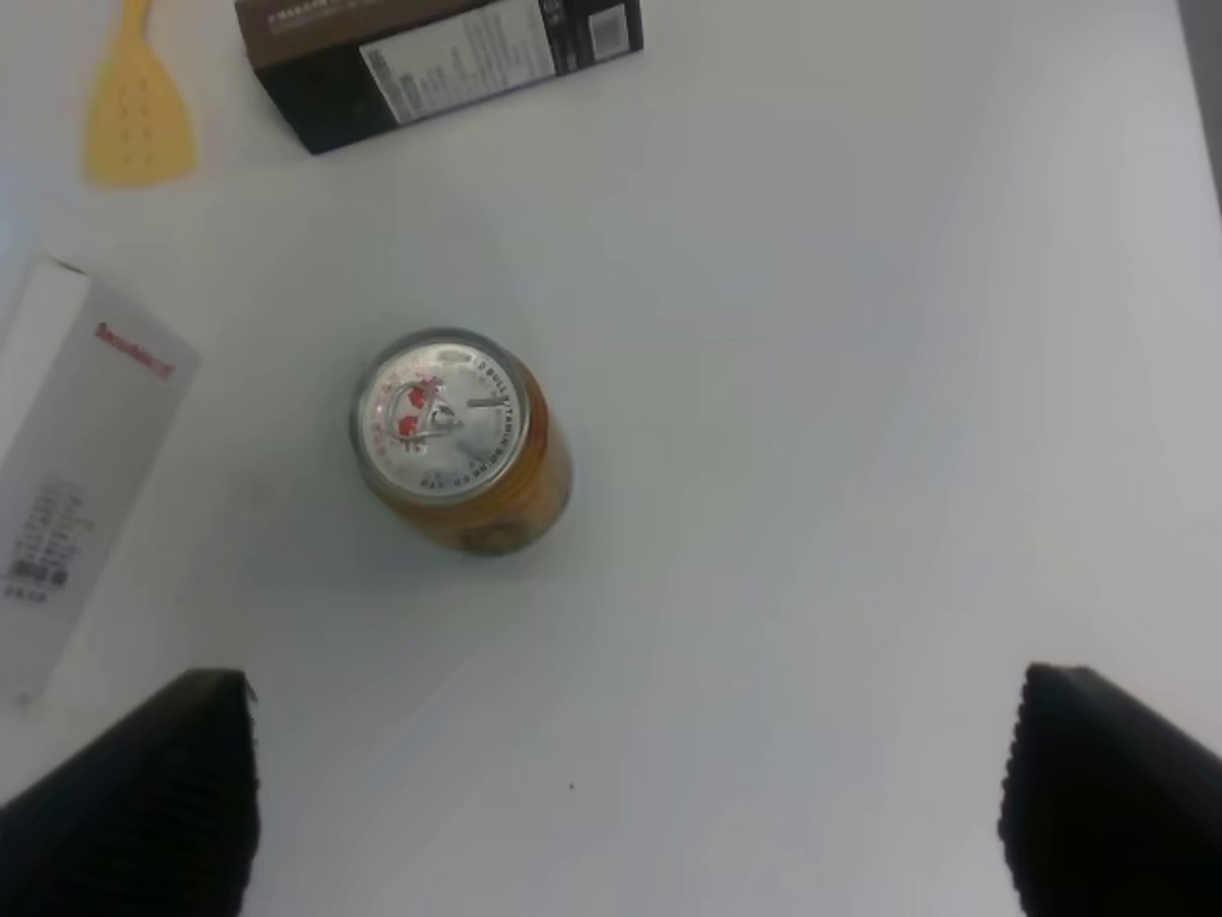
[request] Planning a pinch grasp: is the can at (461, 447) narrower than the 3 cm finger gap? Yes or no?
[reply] no
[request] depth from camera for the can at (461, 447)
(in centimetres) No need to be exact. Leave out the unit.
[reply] 37
